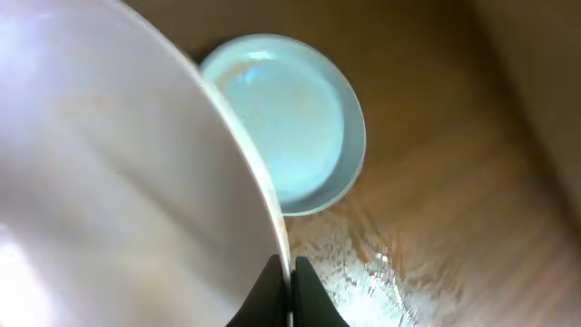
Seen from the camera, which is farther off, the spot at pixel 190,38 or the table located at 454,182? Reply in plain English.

Of the pair the spot at pixel 190,38 and the table located at 454,182, the one farther out is the table located at 454,182.

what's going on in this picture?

a big white object with a curved rim is up close at the gripper's dark tips, with a pale blue round dish behind it on a brown wood-like surface.

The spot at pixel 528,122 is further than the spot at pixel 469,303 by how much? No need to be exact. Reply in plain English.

The camera's distance to the spot at pixel 528,122 is greater than its distance to the spot at pixel 469,303 by 145 mm.

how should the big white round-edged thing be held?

gently, by its rim

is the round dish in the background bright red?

no, it's pale blue

